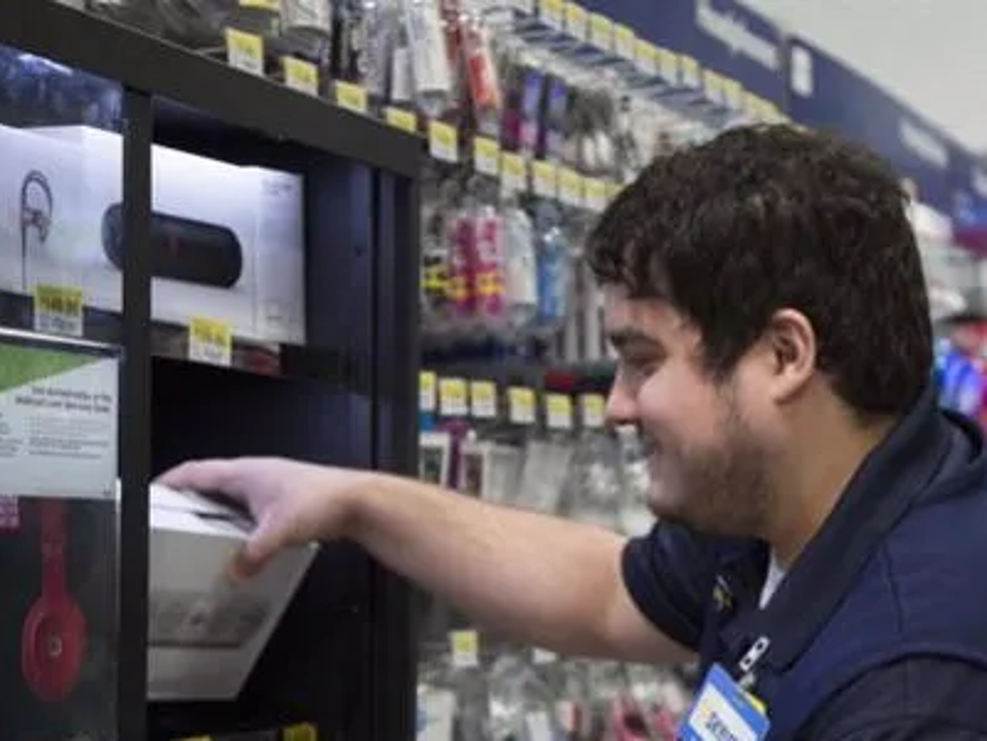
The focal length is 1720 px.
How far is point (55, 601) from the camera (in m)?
1.760
